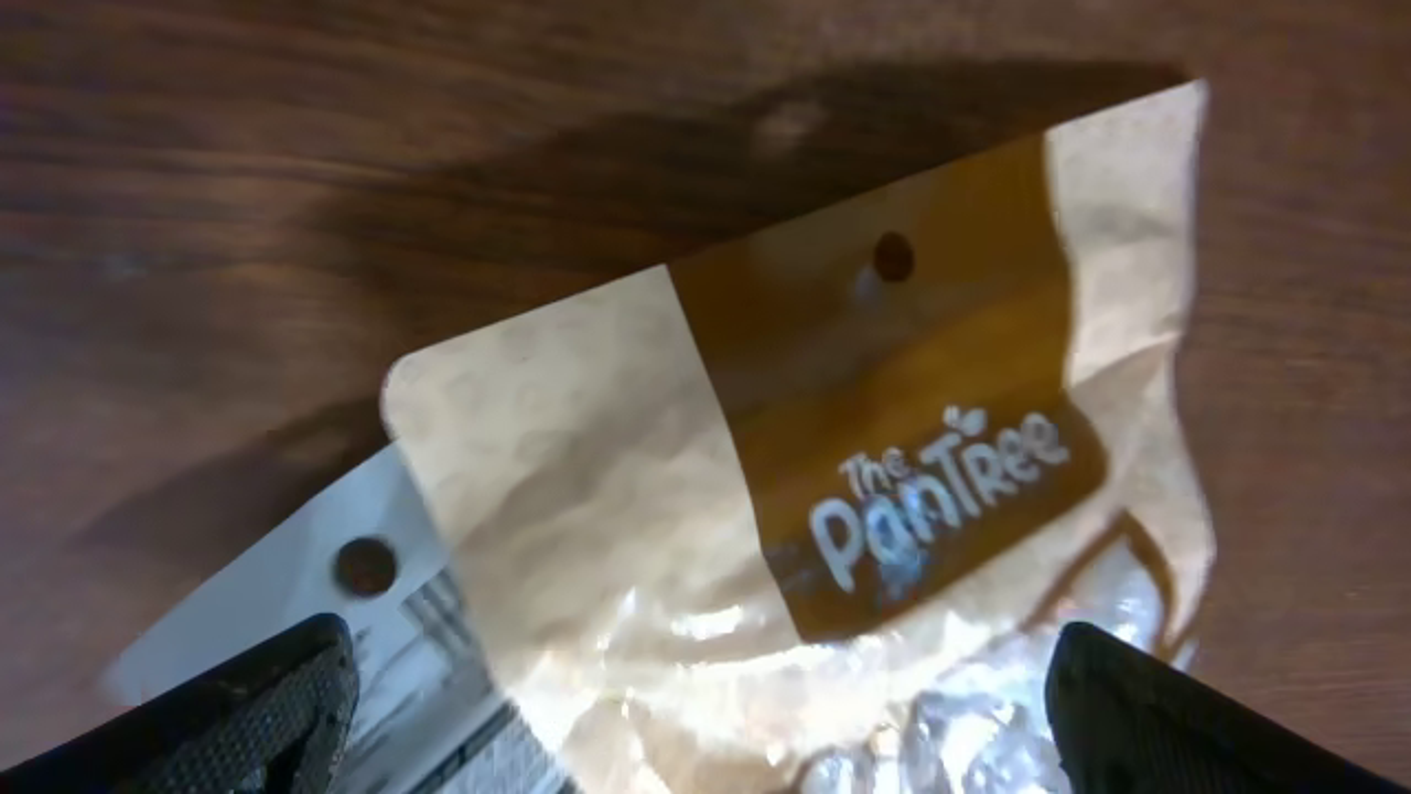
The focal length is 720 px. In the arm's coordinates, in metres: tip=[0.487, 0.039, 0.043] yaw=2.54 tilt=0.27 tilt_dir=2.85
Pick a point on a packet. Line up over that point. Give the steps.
Packet: at (785, 462)
Going straight down, the gripper lands at: (673, 592)
Offset right in the image: about 0.020 m
Offset up in the image: about 0.017 m
Image right, in the arm's axes = (cos(yaw), sin(yaw)) = (cos(2.54), sin(2.54)) = (-0.824, 0.566)
Image up, in the arm's axes = (-sin(yaw), cos(yaw)) = (-0.566, -0.824)
Move = offset right * image right + offset up * image up = 0.020 * (-0.824, 0.566) + 0.017 * (-0.566, -0.824) = (-0.026, -0.003) m
New position = tip + move = (0.487, 0.039) + (-0.026, -0.003) = (0.461, 0.036) m
Distance to move = sqrt((-0.026)^2 + (-0.003)^2) = 0.026 m
Lined up before moving (within 0.02 m)? 0.026 >= 0.02, so no
